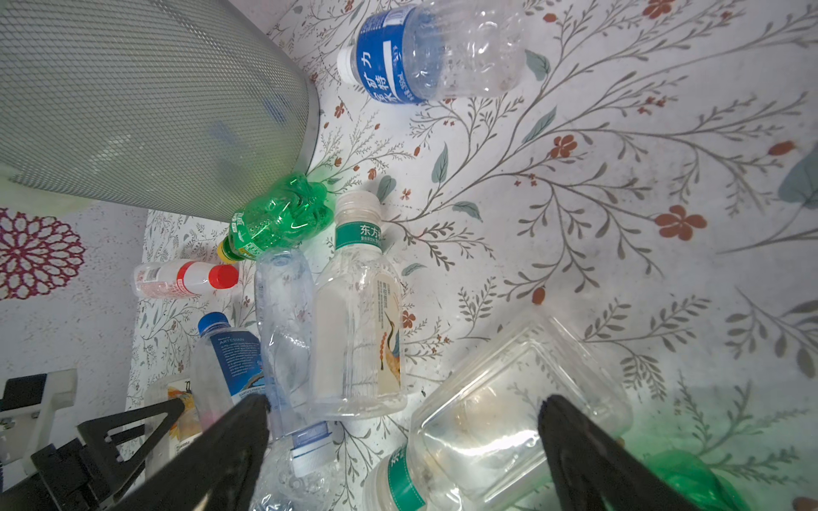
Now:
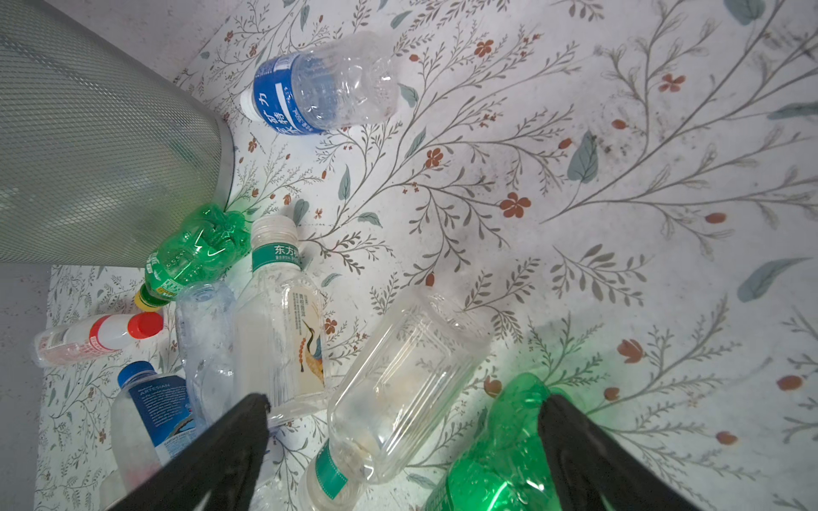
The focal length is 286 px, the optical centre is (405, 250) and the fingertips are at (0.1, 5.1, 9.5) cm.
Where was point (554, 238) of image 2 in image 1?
[740, 278]
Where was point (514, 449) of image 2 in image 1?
out of view
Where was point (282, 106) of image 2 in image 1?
[386, 68]
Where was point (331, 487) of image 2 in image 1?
[402, 500]
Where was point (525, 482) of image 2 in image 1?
out of view
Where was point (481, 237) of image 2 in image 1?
[620, 256]
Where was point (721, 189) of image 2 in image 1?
out of view
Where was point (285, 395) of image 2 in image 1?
[353, 378]
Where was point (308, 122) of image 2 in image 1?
[411, 90]
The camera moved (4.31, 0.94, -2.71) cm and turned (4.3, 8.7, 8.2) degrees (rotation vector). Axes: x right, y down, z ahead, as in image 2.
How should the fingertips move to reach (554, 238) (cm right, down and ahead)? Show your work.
In image 1: (740, 278)
Lens distortion: small
Without the rotation = (740, 278) rotated by (-4.3, -8.7, -8.2) degrees = (655, 255)
Shift in x = 655 - 554 = 101 px
Pixels from centre = 655 - 405 = 250 px
Depth = (focal length * move right - pixels from centre * move ahead) / shift = (286 * 4.31 - 250 * (-2.71)) / 101 = (1232.66 - (-677.5)) / 101 = 1910.16 / 101 = 18.9 cm
Right of the camera = (x - centre x) * depth / focal length = (554 - 405) * 18.9 / 286 = 9.8 cm
Down from the camera = (y - centre y) * depth / focal length = (238 - 250) * 18.9 / 286 = -0.8 cm
From the fingertips = (right, down, depth) - fingertips = (9.8, -0.8, 18.9) - (0.1, 5.1, 9.5) = (9.7, -5.9, 9.4) cm
Between the fingers? no
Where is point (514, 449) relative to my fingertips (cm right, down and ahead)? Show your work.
In image 1: out of view, so can't triangulate
Depth by eye: about 13.4 cm
Right of the camera: about 5.1 cm
Down from the camera: about 8.7 cm
From the fingertips = (right, down, depth) - fingertips = (5.1, 8.7, 13.4) - (0.1, 5.1, 9.5) = (5.0, 3.6, 3.9) cm
Between the fingers? no
